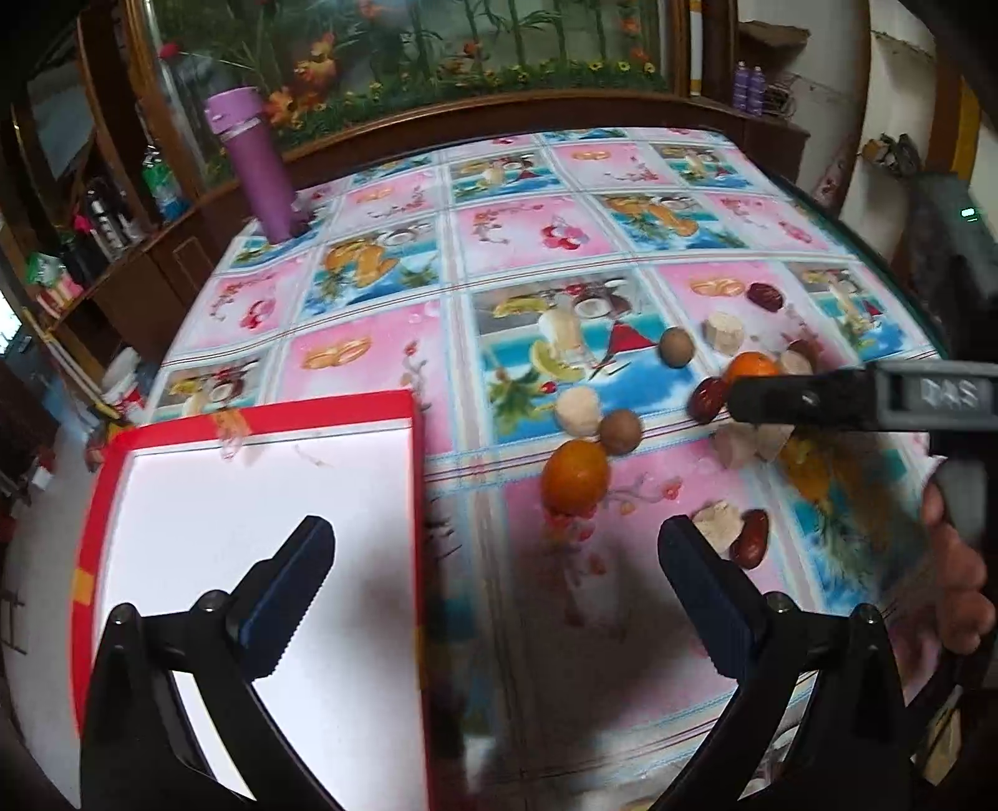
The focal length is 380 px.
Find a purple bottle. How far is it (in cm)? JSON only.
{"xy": [257, 153], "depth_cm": 29.7}
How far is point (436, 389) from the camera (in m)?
0.219
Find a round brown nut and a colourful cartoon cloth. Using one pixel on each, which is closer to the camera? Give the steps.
Round brown nut: at (622, 429), depth: about 16.8 cm
Colourful cartoon cloth: at (500, 274), depth: about 27.4 cm
Depths: 16.8 < 27.4
Closer to the camera: round brown nut
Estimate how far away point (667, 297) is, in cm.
24.2
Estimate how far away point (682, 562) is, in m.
0.087
